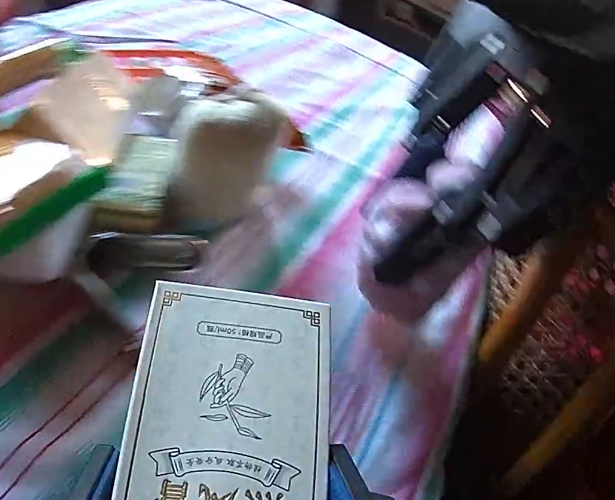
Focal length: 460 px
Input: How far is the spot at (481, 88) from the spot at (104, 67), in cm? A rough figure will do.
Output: 20 cm.
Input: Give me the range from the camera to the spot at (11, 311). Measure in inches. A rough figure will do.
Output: 7 in.
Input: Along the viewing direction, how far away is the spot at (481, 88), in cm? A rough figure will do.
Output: 19 cm.
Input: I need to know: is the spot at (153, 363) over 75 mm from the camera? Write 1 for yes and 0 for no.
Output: 1
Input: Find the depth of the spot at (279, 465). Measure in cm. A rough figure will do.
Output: 10 cm.
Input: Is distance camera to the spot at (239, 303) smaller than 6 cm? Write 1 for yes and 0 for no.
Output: 0
